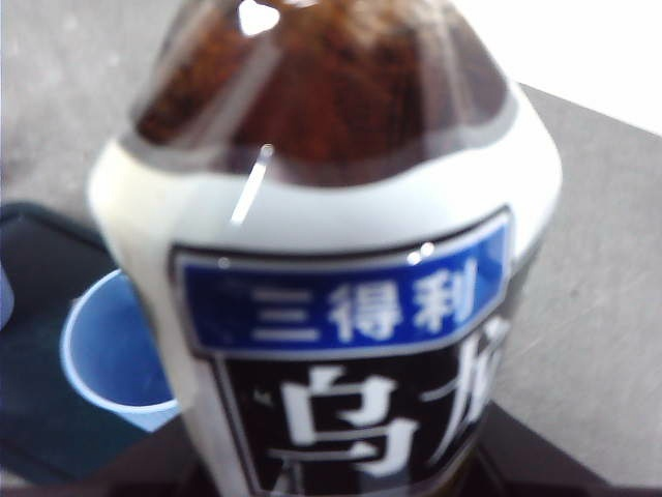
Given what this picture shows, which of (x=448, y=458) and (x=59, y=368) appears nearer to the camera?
(x=448, y=458)

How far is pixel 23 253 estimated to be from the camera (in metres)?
0.367

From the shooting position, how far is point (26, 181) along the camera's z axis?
1.337 feet

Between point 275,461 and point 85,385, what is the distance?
191mm

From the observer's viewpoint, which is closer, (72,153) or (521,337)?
(521,337)

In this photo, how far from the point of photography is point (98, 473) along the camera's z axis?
0.070 meters

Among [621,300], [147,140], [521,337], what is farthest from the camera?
[621,300]

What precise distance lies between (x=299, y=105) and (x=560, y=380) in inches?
14.91

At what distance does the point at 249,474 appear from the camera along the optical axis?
0.069 m

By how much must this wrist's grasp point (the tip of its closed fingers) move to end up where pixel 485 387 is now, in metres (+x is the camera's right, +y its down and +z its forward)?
(0.059, 0.028, 0.068)

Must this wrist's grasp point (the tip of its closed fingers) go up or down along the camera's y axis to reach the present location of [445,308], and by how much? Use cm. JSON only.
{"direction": "up", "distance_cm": 1.9}

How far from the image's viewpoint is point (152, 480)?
0.223 ft

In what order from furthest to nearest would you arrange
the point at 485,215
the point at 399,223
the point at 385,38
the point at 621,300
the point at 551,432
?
the point at 621,300 > the point at 551,432 > the point at 485,215 > the point at 385,38 > the point at 399,223

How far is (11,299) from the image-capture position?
0.341 m

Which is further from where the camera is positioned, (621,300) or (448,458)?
(621,300)

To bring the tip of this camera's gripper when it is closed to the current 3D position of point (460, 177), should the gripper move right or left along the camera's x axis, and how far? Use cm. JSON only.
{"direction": "right", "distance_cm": 3.6}

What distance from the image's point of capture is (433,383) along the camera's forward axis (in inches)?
2.89

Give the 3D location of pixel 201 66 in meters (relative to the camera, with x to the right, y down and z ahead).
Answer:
(-0.026, -0.034, 0.087)

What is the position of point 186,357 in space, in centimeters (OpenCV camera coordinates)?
(-1.6, 1.1, 4.8)

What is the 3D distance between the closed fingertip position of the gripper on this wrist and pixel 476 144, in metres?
0.138

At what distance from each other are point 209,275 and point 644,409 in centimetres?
43.1

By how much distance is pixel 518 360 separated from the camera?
379 millimetres

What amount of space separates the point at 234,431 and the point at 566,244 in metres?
0.456

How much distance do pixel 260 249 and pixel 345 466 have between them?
0.024 meters

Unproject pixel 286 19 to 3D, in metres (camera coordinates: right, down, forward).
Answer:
(-0.009, -0.038, 0.077)

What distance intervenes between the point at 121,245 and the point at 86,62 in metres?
0.543

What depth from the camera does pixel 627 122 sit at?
0.574 m
